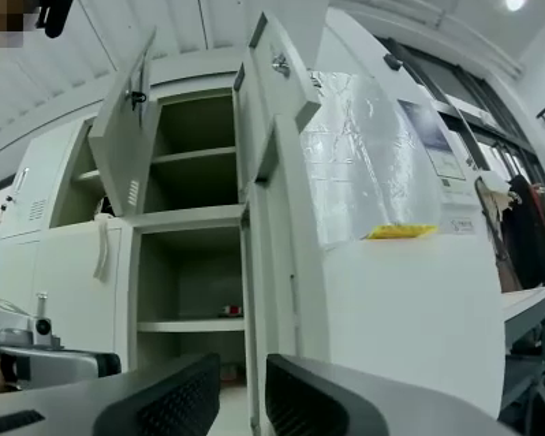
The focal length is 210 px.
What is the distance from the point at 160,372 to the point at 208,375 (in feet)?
0.09

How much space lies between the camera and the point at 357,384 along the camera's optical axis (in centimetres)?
6.2

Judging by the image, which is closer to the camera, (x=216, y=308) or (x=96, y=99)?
(x=216, y=308)

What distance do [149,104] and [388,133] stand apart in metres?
0.75

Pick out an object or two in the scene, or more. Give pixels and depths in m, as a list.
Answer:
- edge-on door [273,172]: 0.265 m

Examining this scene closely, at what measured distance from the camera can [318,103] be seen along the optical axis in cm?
23.8

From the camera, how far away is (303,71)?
0.901 feet

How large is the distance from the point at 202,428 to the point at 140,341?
0.40 metres

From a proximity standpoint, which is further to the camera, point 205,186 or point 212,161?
point 205,186

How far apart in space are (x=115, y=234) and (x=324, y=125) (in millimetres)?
626

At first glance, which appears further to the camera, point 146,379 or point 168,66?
point 168,66

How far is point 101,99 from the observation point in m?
1.19

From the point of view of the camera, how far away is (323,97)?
0.66 m

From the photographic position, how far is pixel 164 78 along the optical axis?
49.48 inches

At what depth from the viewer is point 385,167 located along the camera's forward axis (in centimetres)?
55.6

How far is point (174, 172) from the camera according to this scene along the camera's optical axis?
593 mm

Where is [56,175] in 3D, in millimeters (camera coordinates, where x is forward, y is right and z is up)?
(439, -651, 165)

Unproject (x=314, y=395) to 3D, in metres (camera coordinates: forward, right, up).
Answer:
(0.060, 0.018, -0.064)
